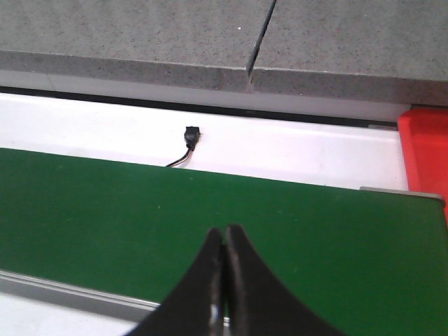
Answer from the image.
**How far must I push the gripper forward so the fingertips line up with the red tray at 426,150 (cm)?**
34.5 cm

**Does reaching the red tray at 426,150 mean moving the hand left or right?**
right

